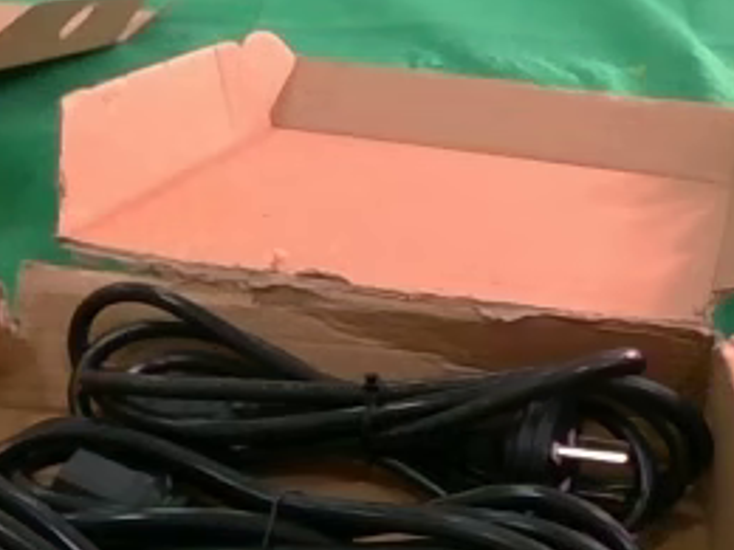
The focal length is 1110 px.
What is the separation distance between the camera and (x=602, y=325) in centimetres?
33.3

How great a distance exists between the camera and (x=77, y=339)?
0.37m

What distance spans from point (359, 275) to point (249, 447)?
0.310 ft

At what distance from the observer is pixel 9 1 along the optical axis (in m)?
0.70

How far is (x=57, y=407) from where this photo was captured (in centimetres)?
38.0

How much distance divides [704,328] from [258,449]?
13.8 cm

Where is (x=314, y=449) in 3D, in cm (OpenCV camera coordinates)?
(-1.5, 5.1, 33.4)

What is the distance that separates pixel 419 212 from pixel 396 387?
0.14 metres

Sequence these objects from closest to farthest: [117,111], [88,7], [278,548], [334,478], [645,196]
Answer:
[278,548]
[334,478]
[117,111]
[645,196]
[88,7]

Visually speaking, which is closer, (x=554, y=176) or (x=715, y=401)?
(x=715, y=401)

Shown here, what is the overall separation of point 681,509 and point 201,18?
441 millimetres

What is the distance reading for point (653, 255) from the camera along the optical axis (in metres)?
0.42

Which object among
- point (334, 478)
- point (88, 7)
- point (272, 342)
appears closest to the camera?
point (334, 478)

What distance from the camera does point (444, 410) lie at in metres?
0.32

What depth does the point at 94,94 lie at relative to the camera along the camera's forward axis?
42.2 cm

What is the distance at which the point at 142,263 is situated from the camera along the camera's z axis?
387 millimetres

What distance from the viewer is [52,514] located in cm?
30.2

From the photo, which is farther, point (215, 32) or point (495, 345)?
point (215, 32)

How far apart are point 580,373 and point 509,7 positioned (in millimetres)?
384

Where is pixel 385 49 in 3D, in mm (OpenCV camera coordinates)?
(11, -124, 607)

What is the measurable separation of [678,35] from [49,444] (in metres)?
0.41

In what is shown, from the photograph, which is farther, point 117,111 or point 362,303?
point 117,111

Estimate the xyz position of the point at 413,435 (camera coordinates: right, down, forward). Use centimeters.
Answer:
(1.4, 4.6, 32.5)
